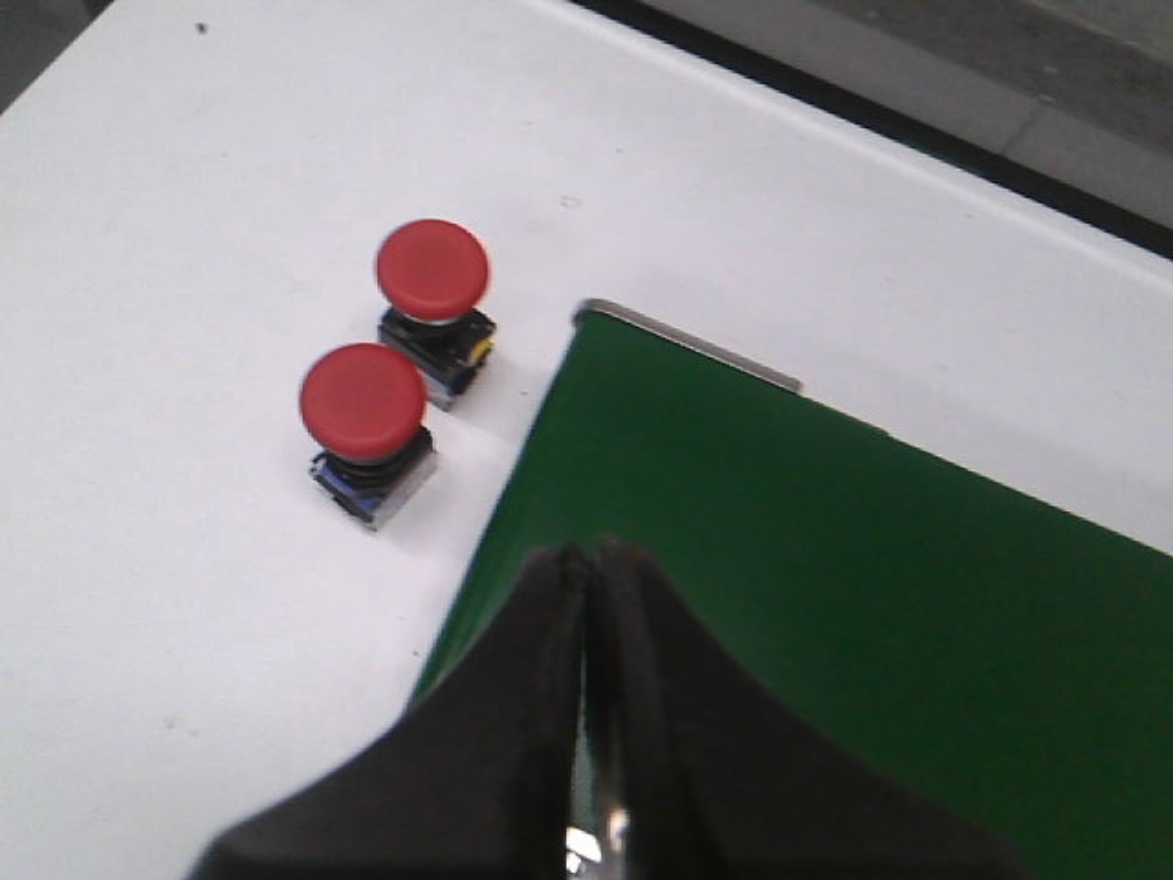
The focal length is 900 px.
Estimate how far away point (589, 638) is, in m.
0.11
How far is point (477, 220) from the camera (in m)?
0.40
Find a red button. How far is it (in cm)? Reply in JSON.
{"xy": [363, 395], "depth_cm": 27.7}
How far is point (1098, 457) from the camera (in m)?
0.39
